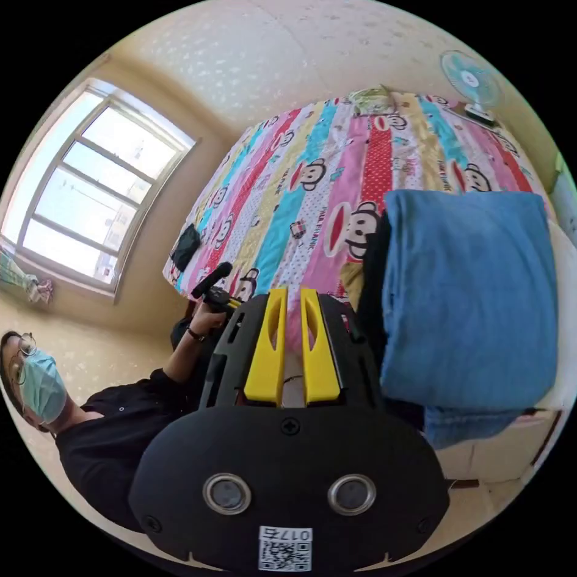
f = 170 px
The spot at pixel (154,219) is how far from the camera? In this image, the depth of the spot at pixel (154,219) is roughly 1236mm.
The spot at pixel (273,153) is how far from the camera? In this image, the depth of the spot at pixel (273,153) is roughly 804mm.
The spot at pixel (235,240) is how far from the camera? In this image, the depth of the spot at pixel (235,240) is roughly 695mm.
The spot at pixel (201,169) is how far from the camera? In this image, the depth of the spot at pixel (201,169) is roughly 1418mm.
